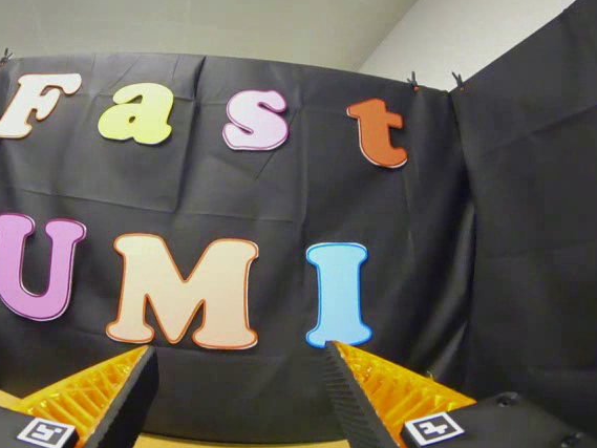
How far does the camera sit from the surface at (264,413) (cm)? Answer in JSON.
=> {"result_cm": 61.4}
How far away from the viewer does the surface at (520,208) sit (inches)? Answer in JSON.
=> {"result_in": 26.3}
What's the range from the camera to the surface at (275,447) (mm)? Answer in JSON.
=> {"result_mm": 637}
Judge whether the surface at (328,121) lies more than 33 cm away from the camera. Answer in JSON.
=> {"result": true}
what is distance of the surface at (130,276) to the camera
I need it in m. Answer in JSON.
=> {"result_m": 0.556}
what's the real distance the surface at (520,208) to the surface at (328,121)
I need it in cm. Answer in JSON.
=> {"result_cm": 52.2}
